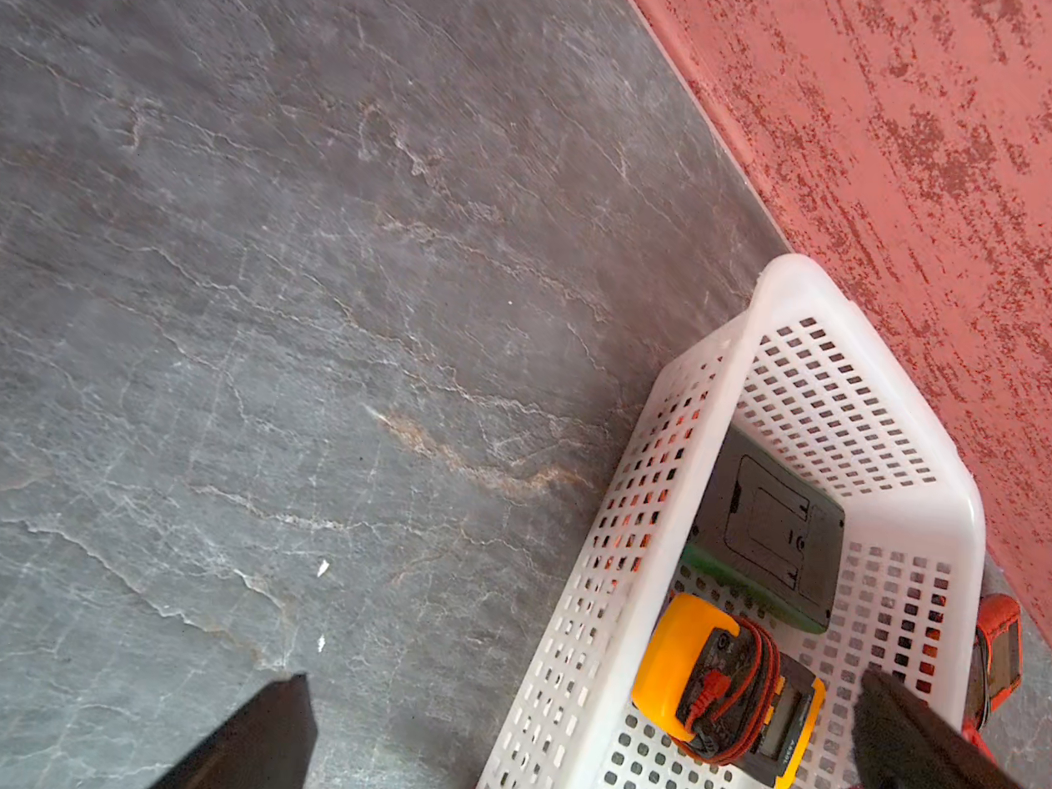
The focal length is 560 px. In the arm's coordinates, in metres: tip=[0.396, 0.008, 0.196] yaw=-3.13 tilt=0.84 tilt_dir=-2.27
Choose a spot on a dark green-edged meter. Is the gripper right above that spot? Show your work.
Dark green-edged meter: pixel (772, 530)
Where the gripper would land: (329, 560)
Offset right in the image ≈ 0.245 m
Offset up in the image ≈ 0.001 m
Image right, in the arm's axes = (cos(yaw), sin(yaw)) = (cos(-3.13), sin(-3.13)) = (-1.000, -0.012)
Image up, in the arm's axes = (-sin(yaw), cos(yaw)) = (0.012, -1.000)
Move = offset right × image right + offset up × image up = 0.245 × (-1.000, -0.012) + 0.001 × (0.012, -1.000) = (-0.245, -0.004) m
Goal = tip + move = (0.396, 0.008) + (-0.245, -0.004) = (0.151, 0.004) m
Distance to move = √((-0.245)² + (-0.004)²) = 0.245 m
Lined up (within 0.02 m)? 0.245 ≥ 0.02, so no
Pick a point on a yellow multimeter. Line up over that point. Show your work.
Yellow multimeter: pixel (724, 691)
Where the gripper would land: (329, 560)
Offset right in the image ≈ 0.184 m
Offset up in the image ≈ -0.071 m
Image right, in the arm's axes = (cos(yaw), sin(yaw)) = (cos(-3.13), sin(-3.13)) = (-1.000, -0.012)
Image up, in the arm's axes = (-sin(yaw), cos(yaw)) = (0.012, -1.000)
Move = offset right × image right + offset up × image up = 0.184 × (-1.000, -0.012) + (-0.071) × (0.012, -1.000) = (-0.185, 0.069) m
Goal = tip + move = (0.396, 0.008) + (-0.185, 0.069) = (0.211, 0.077) m
Distance to move = √((-0.185)² + 0.069²) = 0.197 m
Lined up before the move (within 0.02 m)? 0.197 ≥ 0.02, so no
